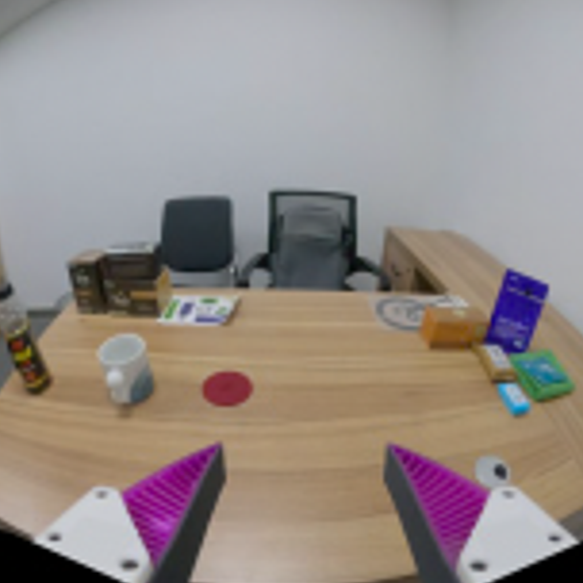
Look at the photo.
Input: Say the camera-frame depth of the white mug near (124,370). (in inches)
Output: 19.1 in
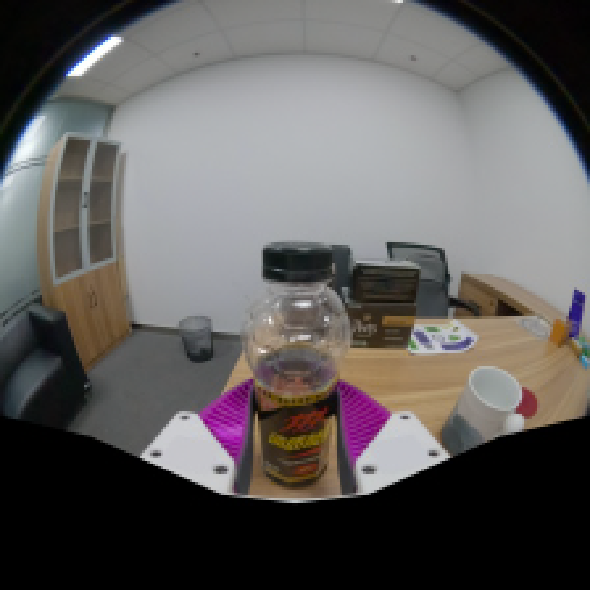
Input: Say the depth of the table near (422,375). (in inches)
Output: 13.5 in
